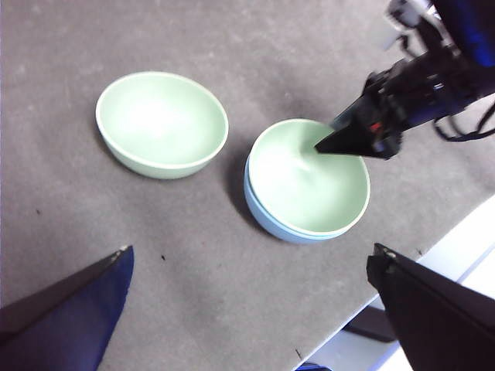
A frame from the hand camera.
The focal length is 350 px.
Question: How far should the hand move laterally to line up with the top green bowl @ <315, 192>, in meters? A rough figure will do.
Answer: Right: 0.08 metres.

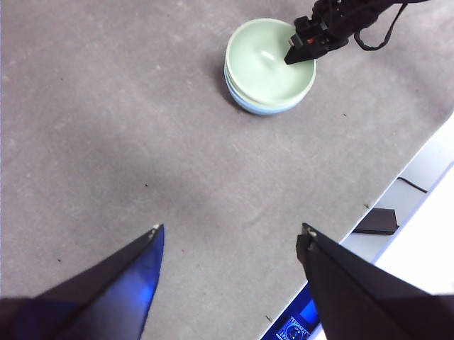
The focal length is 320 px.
Question: How far should the hand move laterally to line up with the top green bowl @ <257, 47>, in meters? A rough figure will do.
Answer: Right: 0.04 metres.

